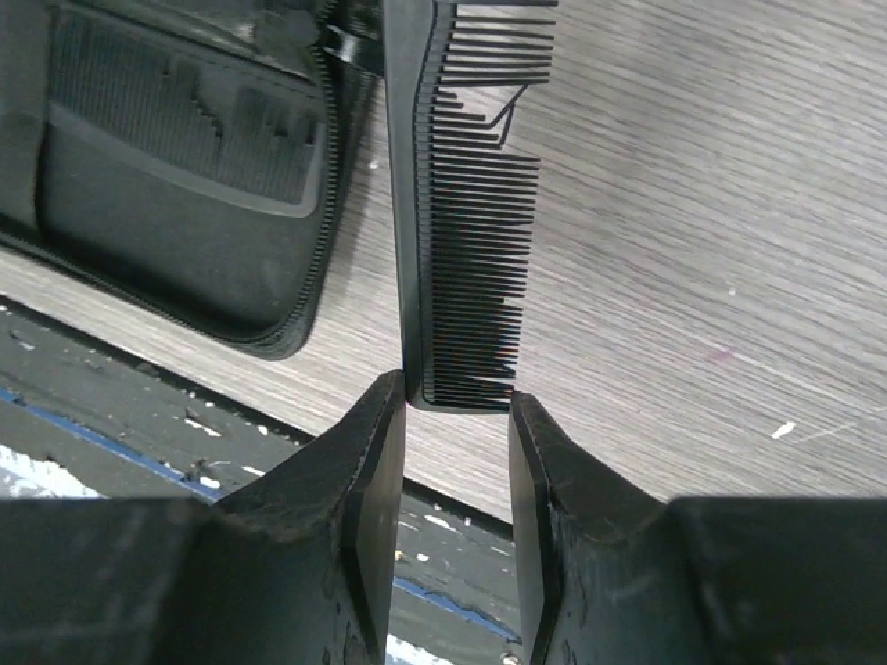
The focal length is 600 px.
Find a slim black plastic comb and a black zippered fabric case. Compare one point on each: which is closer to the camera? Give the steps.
Slim black plastic comb: at (462, 45), depth ≈ 10.9 cm
Black zippered fabric case: at (124, 132), depth ≈ 18.7 cm
Depths: 10.9 < 18.7
Answer: slim black plastic comb
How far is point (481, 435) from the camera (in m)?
0.235
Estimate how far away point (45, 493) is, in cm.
34.9
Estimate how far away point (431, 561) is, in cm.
28.2
